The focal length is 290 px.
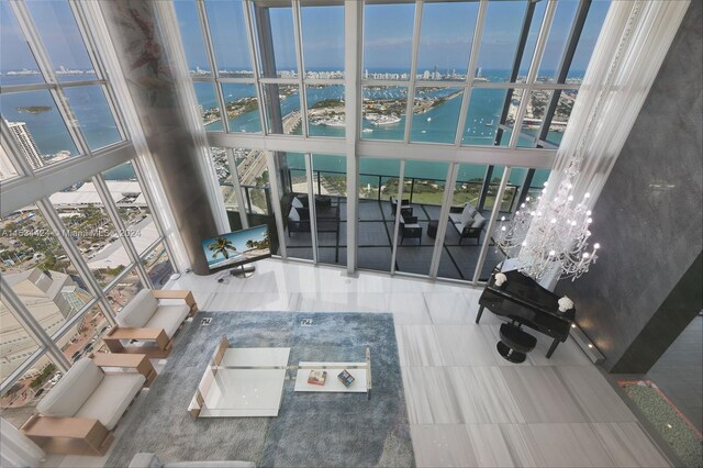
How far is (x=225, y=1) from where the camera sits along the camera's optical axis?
428 cm

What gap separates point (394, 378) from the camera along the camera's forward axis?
155 inches

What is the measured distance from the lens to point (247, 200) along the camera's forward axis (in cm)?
617

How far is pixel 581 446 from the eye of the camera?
3260 mm

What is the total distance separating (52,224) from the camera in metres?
3.51

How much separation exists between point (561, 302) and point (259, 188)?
546cm

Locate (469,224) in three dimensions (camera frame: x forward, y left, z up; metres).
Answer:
(6.56, -2.66, 0.21)

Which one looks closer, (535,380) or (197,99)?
(535,380)

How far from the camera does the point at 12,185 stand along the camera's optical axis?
2.99m

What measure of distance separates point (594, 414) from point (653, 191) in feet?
9.17

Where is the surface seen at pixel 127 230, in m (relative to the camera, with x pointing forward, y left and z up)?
(4.68, 3.60, 0.06)

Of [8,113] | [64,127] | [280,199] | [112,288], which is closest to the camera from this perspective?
[8,113]

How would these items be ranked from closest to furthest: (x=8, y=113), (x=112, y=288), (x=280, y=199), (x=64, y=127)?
(x=8, y=113)
(x=64, y=127)
(x=112, y=288)
(x=280, y=199)

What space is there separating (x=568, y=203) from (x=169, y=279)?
6.62 meters

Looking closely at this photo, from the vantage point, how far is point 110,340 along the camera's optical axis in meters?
3.97

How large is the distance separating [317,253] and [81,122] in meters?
4.12

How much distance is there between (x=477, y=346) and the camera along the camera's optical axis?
4.41m

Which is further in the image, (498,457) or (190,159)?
(190,159)

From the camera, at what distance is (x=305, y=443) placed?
3.27 m

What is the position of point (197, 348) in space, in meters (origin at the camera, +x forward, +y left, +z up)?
(4.39, 2.33, -1.73)

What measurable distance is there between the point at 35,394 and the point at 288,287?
343 cm

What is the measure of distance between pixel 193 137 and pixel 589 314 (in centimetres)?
707

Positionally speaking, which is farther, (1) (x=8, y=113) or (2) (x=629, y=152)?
(2) (x=629, y=152)
